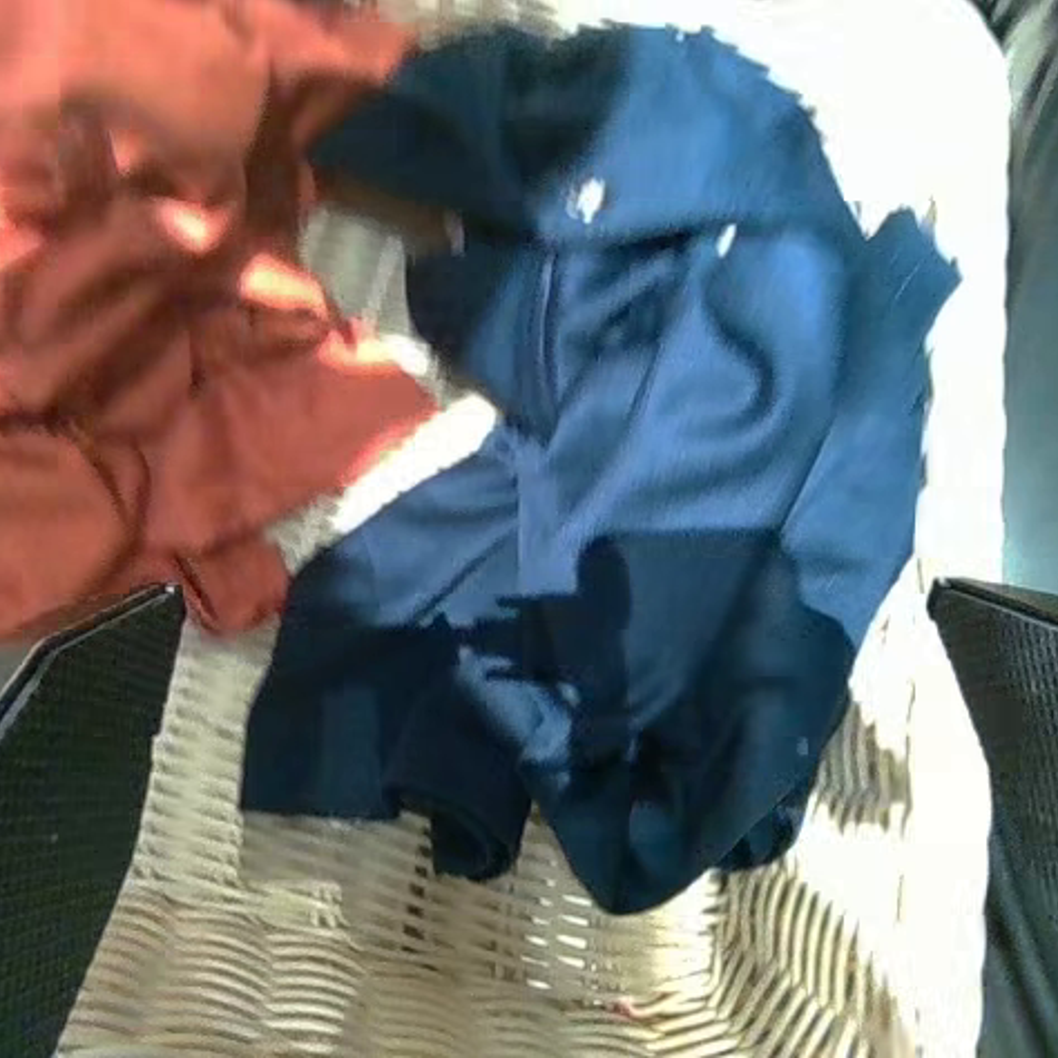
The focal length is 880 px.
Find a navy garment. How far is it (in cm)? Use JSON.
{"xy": [603, 623], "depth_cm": 22.1}
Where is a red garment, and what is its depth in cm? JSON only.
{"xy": [68, 367], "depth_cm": 21.3}
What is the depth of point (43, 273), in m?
0.208
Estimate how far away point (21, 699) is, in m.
0.072
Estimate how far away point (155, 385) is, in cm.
23.1
